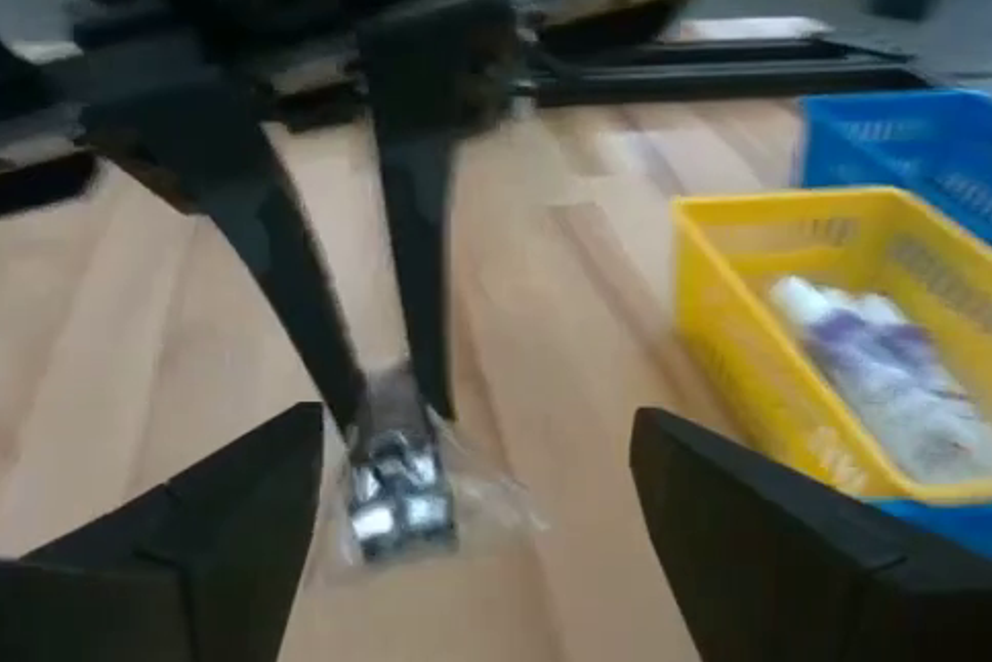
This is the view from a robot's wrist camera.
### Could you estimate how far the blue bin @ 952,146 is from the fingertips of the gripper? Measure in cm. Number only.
41.9

